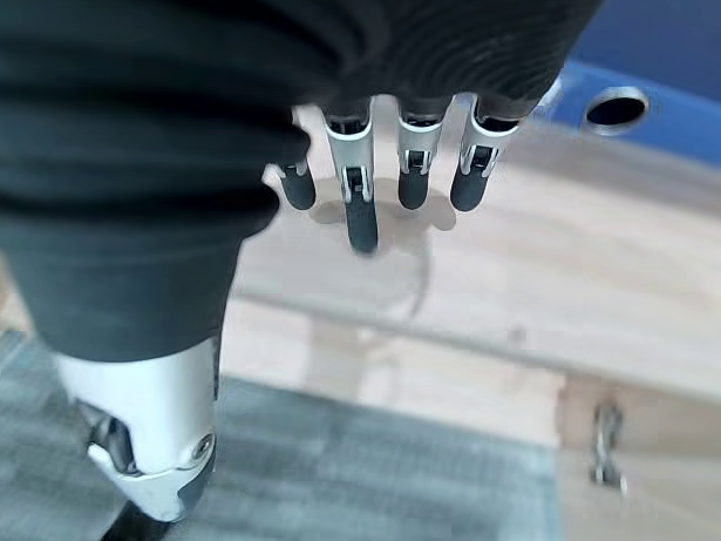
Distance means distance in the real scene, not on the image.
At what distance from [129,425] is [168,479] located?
0.080 feet

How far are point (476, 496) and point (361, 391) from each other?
22.4cm

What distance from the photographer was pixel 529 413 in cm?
54.9

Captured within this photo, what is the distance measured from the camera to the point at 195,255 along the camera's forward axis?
61mm

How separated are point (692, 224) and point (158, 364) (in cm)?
24.6

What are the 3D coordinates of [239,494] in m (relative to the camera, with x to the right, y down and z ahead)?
(-0.169, 0.315, 0.496)

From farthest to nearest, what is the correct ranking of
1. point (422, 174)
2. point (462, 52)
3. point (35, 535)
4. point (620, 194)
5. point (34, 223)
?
point (35, 535)
point (620, 194)
point (422, 174)
point (462, 52)
point (34, 223)

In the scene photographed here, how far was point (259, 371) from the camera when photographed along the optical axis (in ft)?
1.78

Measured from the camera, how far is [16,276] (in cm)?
5.8

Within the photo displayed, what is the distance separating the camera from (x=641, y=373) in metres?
0.16

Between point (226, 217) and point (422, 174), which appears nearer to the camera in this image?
point (226, 217)

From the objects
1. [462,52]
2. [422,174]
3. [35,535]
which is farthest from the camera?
[35,535]

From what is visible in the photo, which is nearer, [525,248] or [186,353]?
[186,353]

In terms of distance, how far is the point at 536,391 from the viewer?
55.4cm

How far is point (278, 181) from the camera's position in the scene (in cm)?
17.5

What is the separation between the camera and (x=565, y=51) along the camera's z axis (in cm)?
7.6

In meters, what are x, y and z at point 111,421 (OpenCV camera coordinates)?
(-0.058, 0.036, 0.082)

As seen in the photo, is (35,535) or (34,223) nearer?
(34,223)

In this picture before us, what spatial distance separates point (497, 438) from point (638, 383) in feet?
1.56

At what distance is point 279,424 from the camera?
1.769ft

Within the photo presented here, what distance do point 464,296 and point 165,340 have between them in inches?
4.75

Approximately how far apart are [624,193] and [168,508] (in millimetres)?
247

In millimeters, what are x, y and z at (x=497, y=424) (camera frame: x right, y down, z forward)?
(203, 228, 548)
